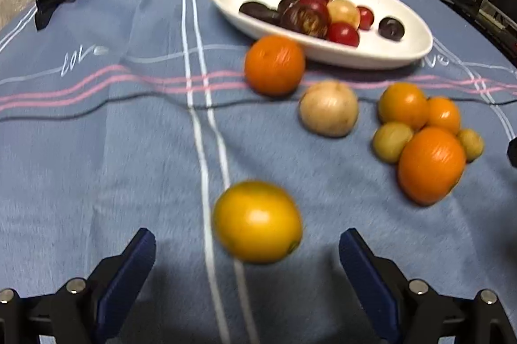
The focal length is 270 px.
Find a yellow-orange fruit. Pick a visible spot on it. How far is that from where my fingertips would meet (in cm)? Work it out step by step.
Where the fingertips would meet: at (245, 228), depth ≈ 13.1 cm
Yellow-orange fruit: at (258, 221), depth ≈ 10.8 cm
Forward = object depth - fingertip depth = 10.8 - 13.1 = -2.3 cm
Right of the fingertips ≈ 0.5 cm
Down from the fingertips ≈ -0.9 cm
Straight-line distance = √(forward² + right² + down²) = √((-2.3)² + 0.5² + (-0.9)²) = 2.5 cm
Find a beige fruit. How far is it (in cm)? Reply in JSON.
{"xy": [329, 108], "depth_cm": 16.4}
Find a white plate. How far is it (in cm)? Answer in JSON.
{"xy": [402, 56], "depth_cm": 18.9}
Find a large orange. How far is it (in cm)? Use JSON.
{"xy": [431, 164], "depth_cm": 12.7}
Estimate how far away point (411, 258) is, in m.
0.126
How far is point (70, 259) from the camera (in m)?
0.120
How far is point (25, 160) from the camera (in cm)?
15.5
